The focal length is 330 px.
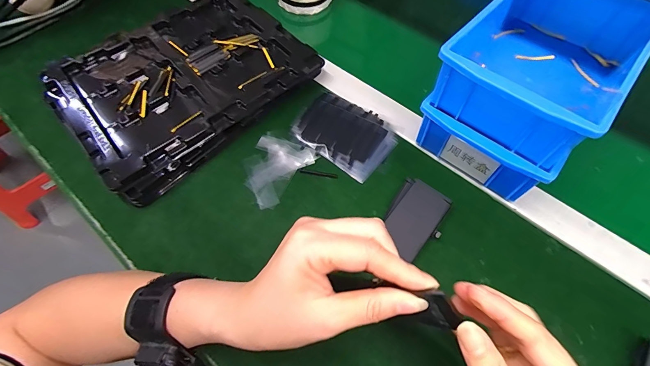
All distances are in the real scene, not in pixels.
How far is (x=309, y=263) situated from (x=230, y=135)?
0.232 meters

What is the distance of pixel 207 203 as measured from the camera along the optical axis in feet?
1.108

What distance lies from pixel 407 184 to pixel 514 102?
12.6 centimetres

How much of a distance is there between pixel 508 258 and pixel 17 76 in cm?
63.2

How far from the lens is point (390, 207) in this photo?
0.334m

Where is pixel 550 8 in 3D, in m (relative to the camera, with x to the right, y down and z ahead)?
(0.250, -0.194, 0.361)

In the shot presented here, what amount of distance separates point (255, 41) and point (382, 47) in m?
0.328

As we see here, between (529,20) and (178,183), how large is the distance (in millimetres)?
436

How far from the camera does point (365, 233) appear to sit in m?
0.197

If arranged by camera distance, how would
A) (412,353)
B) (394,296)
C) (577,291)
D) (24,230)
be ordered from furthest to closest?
(24,230) > (577,291) > (412,353) > (394,296)

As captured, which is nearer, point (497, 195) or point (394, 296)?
point (394, 296)

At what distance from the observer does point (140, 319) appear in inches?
8.89

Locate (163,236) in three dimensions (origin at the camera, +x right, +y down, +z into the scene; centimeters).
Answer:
(-15.9, 5.3, 32.2)

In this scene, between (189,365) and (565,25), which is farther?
(565,25)

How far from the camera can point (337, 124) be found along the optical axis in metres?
0.380

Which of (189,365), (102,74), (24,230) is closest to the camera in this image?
(189,365)

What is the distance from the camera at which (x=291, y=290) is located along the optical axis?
0.186 metres

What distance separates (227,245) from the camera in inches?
12.59

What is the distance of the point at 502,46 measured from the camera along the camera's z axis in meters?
0.357

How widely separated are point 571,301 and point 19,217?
1443mm

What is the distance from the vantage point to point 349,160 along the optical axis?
14.18 inches

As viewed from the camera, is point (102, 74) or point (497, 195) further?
point (102, 74)

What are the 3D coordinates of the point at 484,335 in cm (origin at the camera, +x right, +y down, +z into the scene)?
(8.6, 8.2, 17.6)
